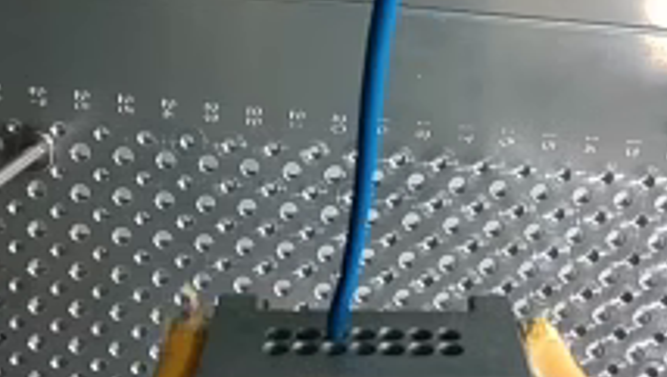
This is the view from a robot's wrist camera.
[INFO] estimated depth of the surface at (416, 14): 43 centimeters
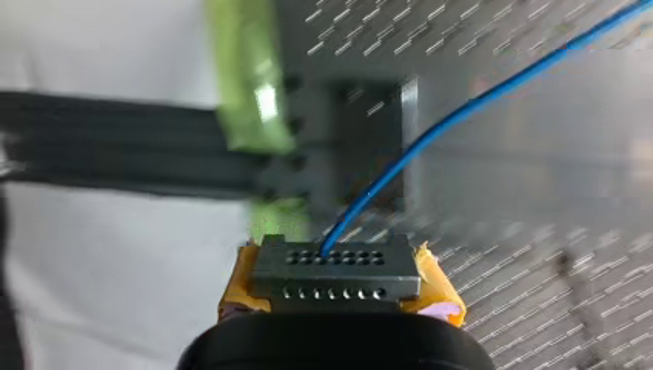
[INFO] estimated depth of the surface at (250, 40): 33 centimeters
